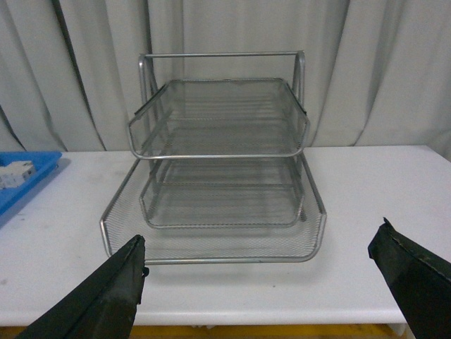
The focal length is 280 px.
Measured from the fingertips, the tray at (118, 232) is 273 mm away.
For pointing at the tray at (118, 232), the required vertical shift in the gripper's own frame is down.
